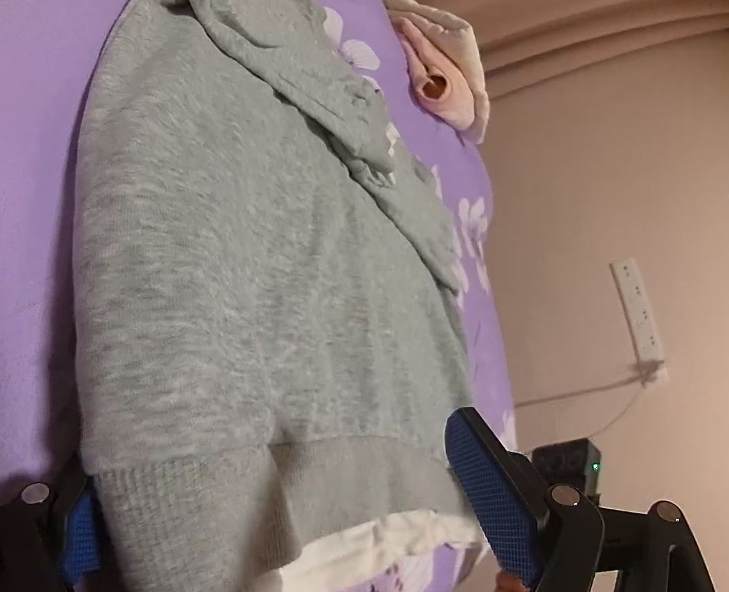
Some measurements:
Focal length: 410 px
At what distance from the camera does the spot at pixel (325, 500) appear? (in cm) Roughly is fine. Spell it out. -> fifteen centimetres
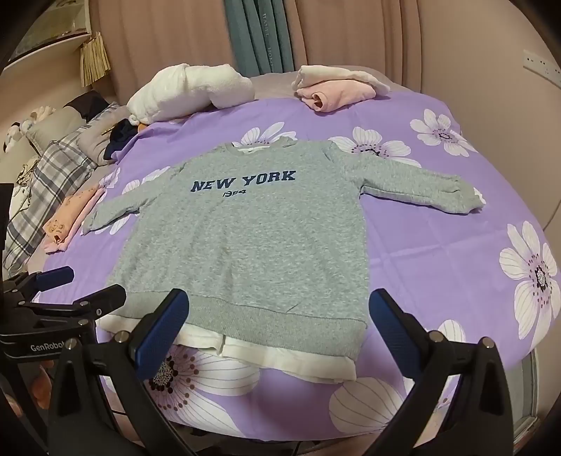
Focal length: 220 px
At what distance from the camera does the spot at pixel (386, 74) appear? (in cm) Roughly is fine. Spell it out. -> one hundred seven centimetres
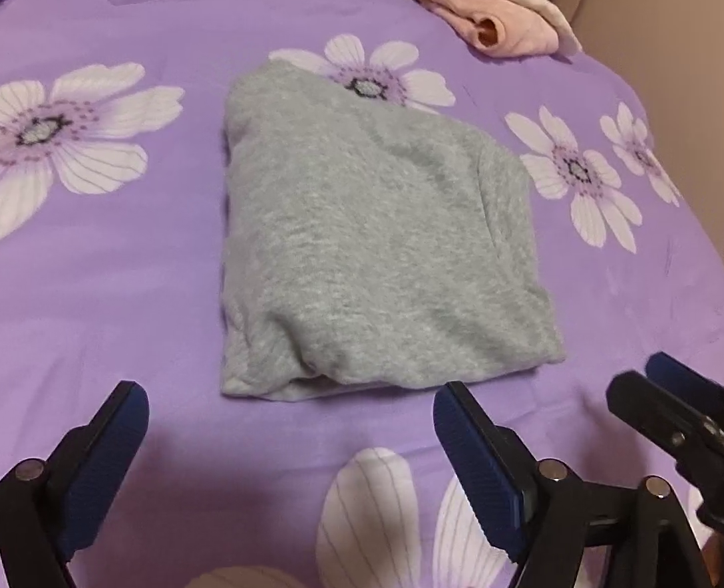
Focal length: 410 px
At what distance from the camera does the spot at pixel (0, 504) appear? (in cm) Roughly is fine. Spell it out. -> five centimetres
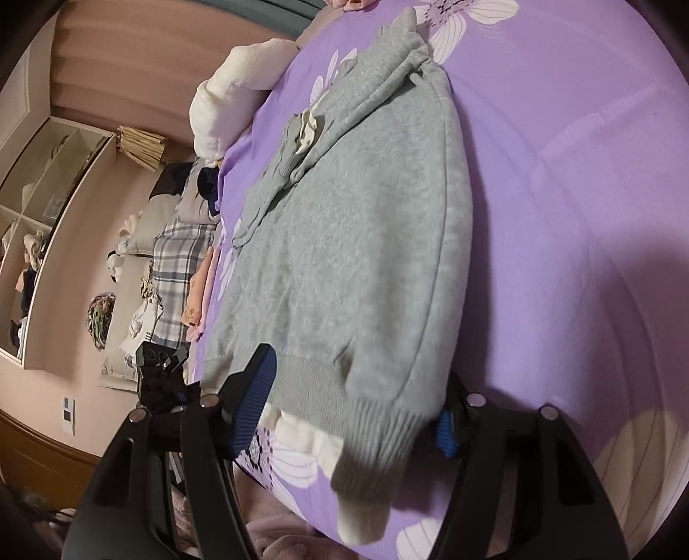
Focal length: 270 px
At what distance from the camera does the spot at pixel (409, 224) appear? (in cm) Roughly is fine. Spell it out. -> twelve centimetres
